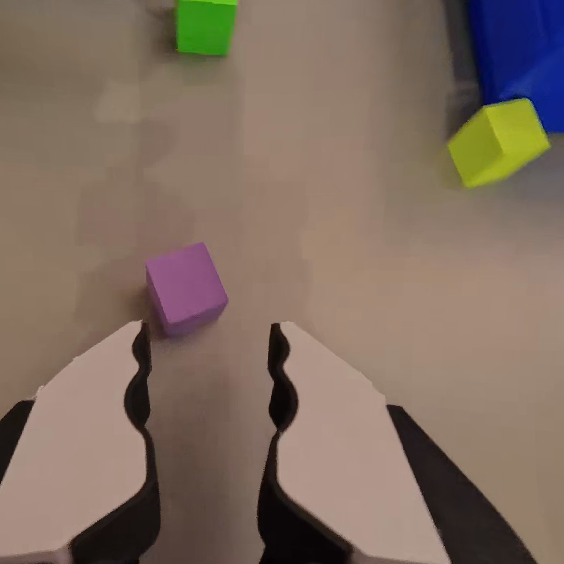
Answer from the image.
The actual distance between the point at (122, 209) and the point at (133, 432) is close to 13.0 cm.
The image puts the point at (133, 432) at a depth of 7.4 cm.
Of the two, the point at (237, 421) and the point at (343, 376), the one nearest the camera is the point at (343, 376).
